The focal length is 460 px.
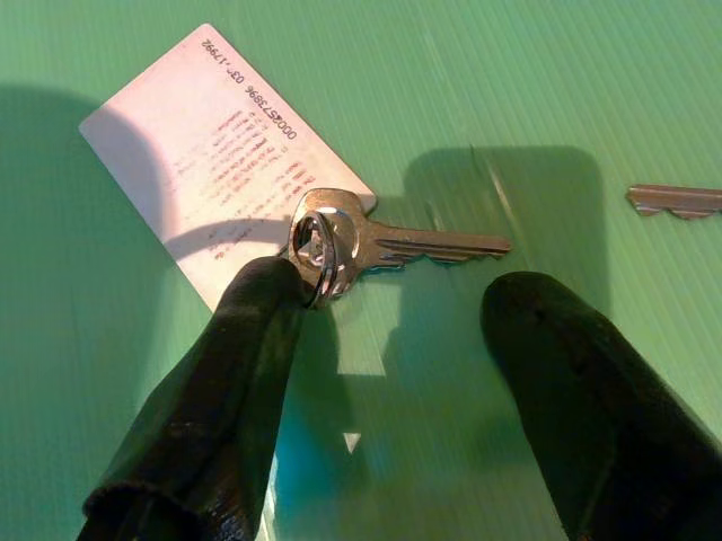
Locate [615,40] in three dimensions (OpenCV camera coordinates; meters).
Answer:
(0.067, -0.059, 0.120)

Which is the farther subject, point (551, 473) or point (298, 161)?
point (298, 161)

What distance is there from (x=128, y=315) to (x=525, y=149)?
0.109 m

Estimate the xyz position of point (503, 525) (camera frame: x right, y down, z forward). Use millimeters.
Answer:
(29, 53, 92)

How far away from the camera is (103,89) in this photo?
0.440 ft

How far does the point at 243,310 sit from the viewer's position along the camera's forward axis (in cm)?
7.5

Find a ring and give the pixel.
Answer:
(328, 262)

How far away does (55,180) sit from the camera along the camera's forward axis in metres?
0.128

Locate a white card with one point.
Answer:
(214, 169)

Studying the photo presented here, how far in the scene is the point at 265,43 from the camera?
13.0cm

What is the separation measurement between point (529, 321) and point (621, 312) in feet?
0.116

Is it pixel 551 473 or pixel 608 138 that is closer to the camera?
pixel 551 473

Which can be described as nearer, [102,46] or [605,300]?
[605,300]

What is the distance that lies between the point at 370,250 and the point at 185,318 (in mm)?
49

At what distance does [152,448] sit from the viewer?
5.5cm

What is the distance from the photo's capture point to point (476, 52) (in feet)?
0.406

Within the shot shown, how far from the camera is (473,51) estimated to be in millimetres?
124

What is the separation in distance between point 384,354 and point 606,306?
52 millimetres

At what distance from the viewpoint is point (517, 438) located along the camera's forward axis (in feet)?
0.317
